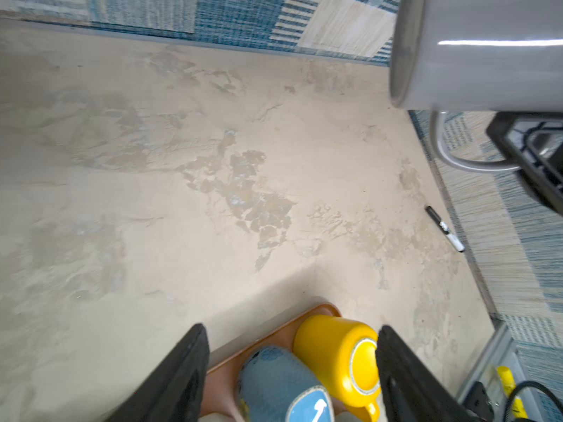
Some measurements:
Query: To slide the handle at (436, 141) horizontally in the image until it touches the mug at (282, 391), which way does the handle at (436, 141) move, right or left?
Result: left
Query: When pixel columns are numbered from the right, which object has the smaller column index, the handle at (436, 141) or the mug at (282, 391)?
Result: the handle
